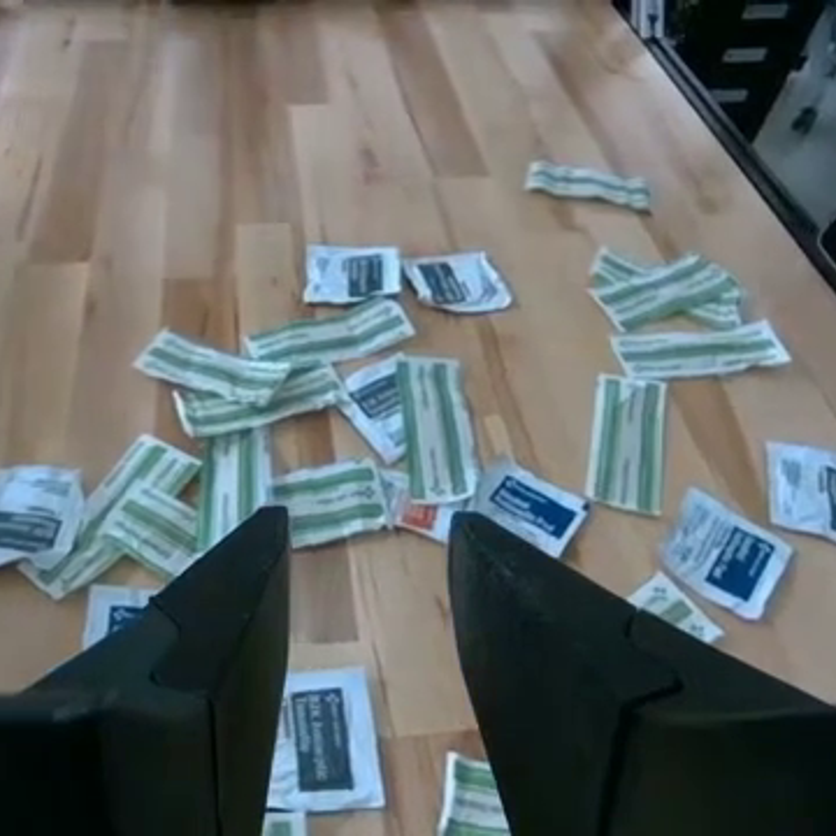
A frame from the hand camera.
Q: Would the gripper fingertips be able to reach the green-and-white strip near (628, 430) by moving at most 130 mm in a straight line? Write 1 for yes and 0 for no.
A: 0
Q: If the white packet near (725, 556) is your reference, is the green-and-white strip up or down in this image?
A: Up.
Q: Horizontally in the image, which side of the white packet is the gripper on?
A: Left.
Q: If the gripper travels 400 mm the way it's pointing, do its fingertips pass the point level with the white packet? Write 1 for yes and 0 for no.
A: 1
